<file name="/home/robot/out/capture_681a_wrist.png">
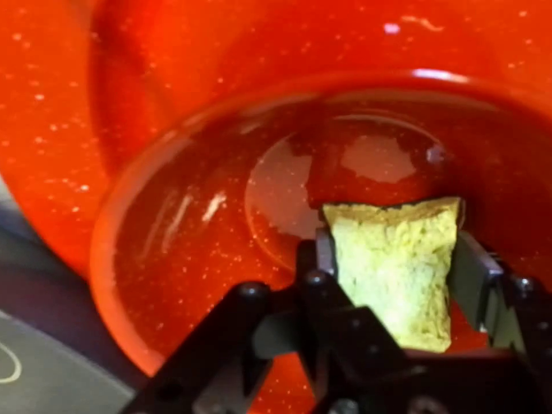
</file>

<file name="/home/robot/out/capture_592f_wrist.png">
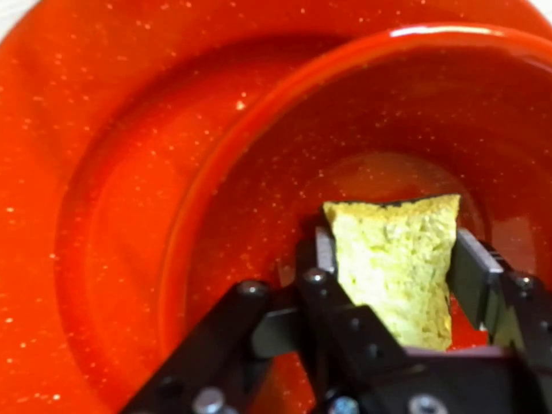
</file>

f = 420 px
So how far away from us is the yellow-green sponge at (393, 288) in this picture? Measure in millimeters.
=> Its depth is about 149mm.
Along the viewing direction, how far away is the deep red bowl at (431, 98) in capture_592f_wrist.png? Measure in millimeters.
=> The camera is 134mm from the deep red bowl at (431, 98) in capture_592f_wrist.png.
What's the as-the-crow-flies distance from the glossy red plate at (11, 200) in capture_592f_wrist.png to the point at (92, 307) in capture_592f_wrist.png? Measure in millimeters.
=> Just about 51mm.
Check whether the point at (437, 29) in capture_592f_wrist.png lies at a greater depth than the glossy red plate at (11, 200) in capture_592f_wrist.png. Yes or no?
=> no
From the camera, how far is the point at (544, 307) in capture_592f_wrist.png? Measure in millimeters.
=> The point at (544, 307) in capture_592f_wrist.png sits about 102mm away.
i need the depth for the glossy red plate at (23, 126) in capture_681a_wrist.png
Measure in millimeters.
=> Its depth is about 149mm.
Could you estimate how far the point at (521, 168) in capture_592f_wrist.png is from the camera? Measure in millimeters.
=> About 149mm.
